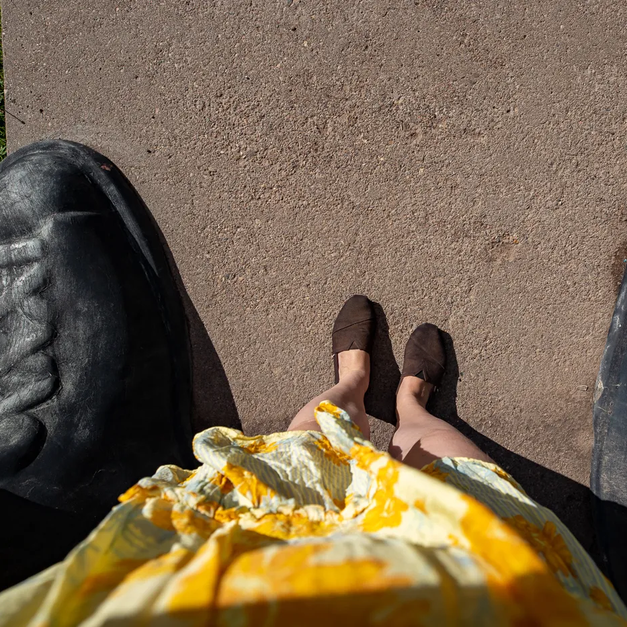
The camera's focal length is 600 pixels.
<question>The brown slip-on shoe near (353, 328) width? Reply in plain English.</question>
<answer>Roughly 9 cm.</answer>
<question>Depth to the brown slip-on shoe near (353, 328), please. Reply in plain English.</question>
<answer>Approximately 123 cm.</answer>
